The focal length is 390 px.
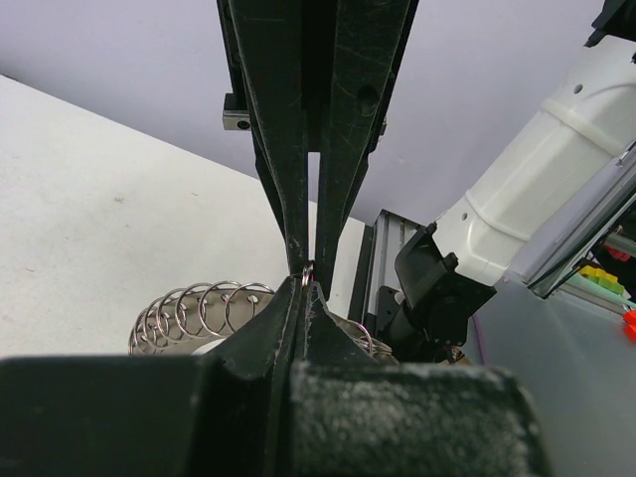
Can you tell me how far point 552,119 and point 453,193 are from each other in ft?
1.200

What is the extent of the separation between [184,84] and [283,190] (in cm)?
58.1

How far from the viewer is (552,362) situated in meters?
0.529

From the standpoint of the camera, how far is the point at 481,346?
1.656 feet

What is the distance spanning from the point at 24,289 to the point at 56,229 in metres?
0.090

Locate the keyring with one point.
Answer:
(199,310)

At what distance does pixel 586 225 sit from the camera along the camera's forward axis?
591mm

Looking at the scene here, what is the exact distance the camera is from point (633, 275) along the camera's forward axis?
3.700 feet

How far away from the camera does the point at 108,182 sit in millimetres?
508

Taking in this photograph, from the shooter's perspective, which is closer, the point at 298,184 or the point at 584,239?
the point at 298,184

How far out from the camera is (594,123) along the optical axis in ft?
0.865

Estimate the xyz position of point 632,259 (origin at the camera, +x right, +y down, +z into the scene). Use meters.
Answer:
(0.891, 0.047, 1.086)

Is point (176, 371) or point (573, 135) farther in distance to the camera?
point (573, 135)

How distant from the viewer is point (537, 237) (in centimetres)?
64.3

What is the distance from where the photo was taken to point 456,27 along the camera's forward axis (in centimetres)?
51.9

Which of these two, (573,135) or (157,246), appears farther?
(157,246)

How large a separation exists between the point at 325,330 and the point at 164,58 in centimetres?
65.8

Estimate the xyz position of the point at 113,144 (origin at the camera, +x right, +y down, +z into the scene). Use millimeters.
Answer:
(-302, -147, 579)
